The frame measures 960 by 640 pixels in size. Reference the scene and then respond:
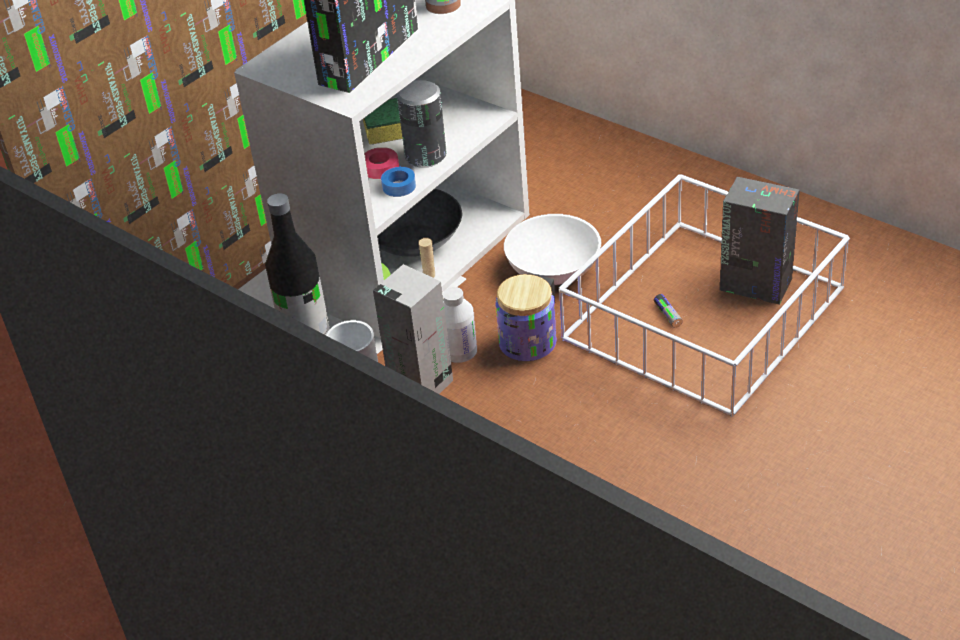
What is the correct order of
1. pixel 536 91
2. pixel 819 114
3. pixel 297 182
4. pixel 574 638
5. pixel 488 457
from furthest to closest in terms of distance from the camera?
pixel 536 91 > pixel 819 114 > pixel 297 182 > pixel 574 638 > pixel 488 457

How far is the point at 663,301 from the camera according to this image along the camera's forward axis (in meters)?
2.334

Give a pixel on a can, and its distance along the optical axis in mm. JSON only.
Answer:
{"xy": [422, 123], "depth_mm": 2251}

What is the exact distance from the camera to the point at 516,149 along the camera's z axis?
2457 mm

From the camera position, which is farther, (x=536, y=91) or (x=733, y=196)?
(x=536, y=91)

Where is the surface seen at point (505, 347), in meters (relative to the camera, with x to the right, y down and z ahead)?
(0.039, 0.042, 2.277)

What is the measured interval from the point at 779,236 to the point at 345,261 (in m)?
0.660

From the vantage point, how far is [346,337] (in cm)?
225.3

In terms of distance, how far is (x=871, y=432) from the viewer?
2118 mm

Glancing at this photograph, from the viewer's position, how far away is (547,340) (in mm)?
2263

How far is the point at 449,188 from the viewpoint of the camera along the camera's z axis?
8.556 ft

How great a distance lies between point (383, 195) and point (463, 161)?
149 millimetres

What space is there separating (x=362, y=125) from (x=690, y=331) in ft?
2.044

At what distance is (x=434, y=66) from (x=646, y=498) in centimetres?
83.8

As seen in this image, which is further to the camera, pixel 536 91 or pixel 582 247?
pixel 536 91

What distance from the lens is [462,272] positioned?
2447 millimetres

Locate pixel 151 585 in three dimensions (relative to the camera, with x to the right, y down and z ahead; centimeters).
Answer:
(-52.2, 42.2, 236.8)

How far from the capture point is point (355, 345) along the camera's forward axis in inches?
89.22
